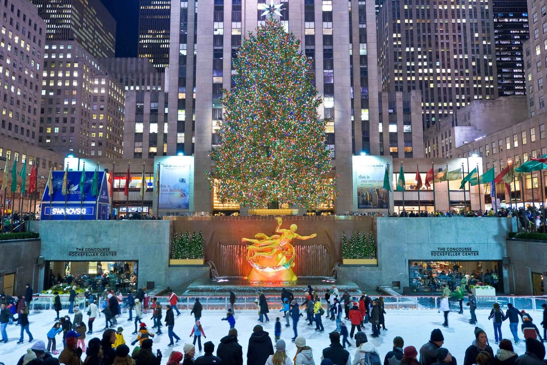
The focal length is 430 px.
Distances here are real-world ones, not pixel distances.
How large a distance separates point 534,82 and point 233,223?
69.5 metres

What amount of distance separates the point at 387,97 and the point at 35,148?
59.1 metres

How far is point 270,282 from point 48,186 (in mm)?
18174

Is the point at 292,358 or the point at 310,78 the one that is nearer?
the point at 292,358

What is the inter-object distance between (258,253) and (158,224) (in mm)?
8181

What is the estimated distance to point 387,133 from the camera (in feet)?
223

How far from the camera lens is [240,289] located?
88.0 feet

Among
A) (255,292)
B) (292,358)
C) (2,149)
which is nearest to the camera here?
(292,358)

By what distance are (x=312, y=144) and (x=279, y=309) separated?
18.1 m

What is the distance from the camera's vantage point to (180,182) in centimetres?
5088

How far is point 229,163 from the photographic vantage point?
124ft

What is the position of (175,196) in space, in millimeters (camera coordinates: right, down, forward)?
(-11470, 1672, 50414)

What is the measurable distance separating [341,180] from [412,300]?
30.4m

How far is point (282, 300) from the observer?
19.6 m

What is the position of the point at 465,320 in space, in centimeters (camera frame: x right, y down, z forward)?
(869, 623, 1970)

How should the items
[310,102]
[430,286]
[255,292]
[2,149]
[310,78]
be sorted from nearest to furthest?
[255,292] → [430,286] → [310,102] → [310,78] → [2,149]

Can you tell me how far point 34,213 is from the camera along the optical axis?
33.1 meters

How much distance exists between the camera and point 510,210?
34.3 meters

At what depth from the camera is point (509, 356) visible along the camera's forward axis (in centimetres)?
763

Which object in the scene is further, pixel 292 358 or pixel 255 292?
pixel 255 292

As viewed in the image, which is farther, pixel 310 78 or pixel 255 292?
pixel 310 78

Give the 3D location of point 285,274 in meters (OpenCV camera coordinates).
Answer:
(0.81, 6.08, 28.74)

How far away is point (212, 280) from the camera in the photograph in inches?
1206
